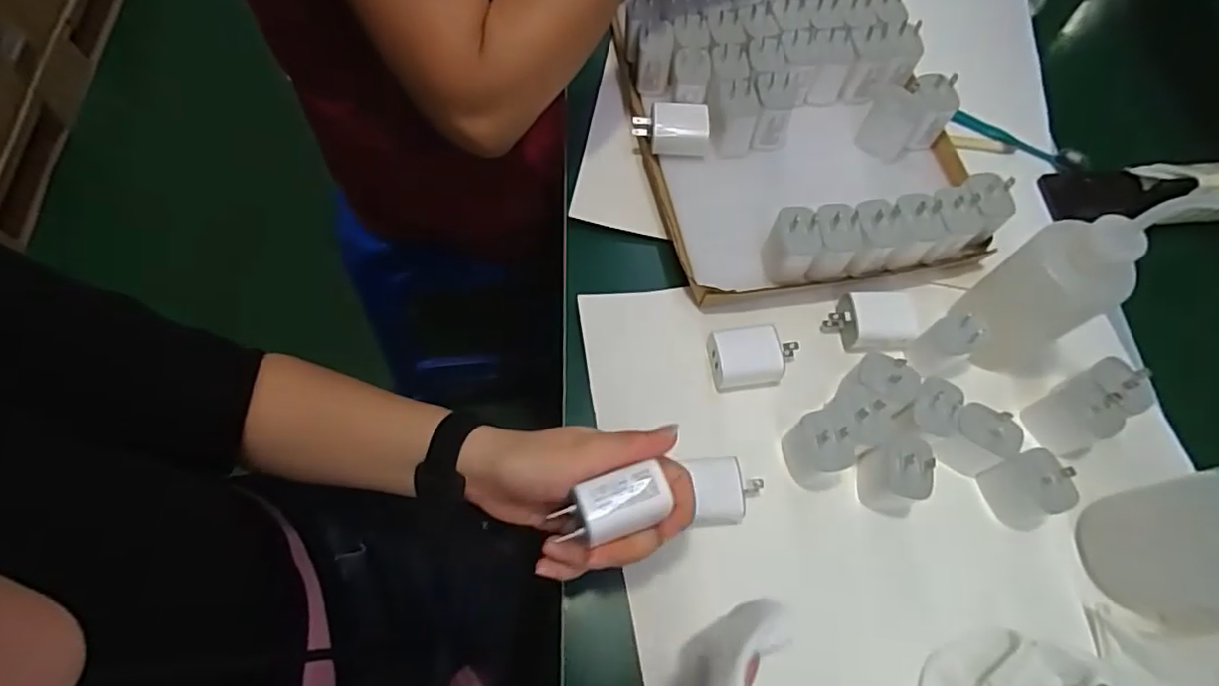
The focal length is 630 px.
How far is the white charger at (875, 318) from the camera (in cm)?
48.1
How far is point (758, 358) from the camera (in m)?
0.450
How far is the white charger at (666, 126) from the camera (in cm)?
53.5
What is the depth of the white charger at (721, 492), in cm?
42.2
